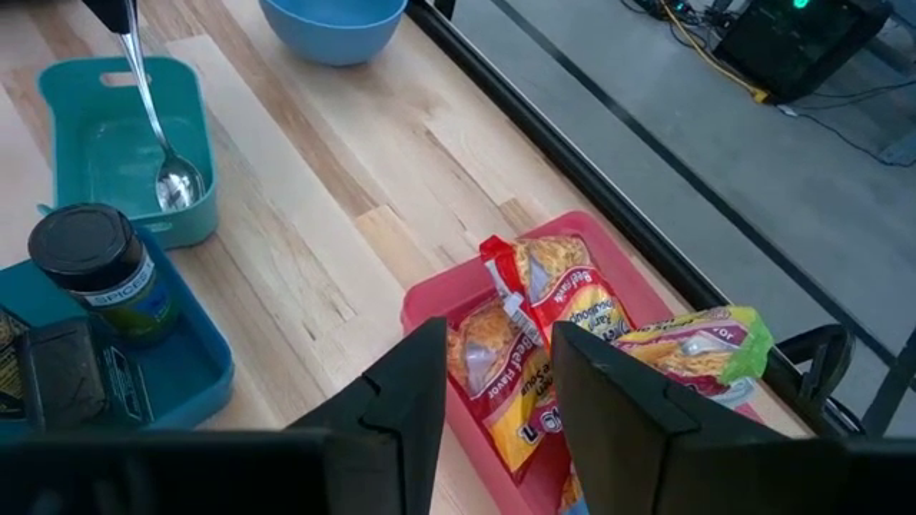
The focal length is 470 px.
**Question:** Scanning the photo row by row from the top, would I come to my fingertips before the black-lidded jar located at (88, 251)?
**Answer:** No.

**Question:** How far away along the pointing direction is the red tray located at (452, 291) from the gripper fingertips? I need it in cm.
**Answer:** Around 21.2 cm forward.

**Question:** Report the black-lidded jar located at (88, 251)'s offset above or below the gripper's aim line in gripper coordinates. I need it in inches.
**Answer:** The up/down move of the end effector in its own frame that lines it up with the black-lidded jar located at (88, 251) is 0.9 in down.

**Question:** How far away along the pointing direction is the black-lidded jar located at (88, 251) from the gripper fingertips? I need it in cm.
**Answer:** Around 12.6 cm forward.

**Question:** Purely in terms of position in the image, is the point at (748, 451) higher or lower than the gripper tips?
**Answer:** The point at (748, 451) is lower in the image.

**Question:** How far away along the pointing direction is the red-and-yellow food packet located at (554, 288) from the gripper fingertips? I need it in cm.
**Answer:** Around 20.1 cm forward.

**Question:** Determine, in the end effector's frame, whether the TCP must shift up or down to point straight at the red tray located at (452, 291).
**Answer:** For pointing at the red tray located at (452, 291), the required vertical shift in the end effector's frame is down.

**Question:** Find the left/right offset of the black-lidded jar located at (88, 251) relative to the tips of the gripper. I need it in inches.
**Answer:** Roughly 7.9 in to the left.

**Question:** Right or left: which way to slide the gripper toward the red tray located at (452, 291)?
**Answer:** Left, I think.

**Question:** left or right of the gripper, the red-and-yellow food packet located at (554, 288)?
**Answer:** Confirmed: right.

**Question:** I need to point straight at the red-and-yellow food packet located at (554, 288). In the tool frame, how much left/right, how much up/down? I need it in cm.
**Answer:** Shift 5.6 cm to the right and 7.7 cm down.

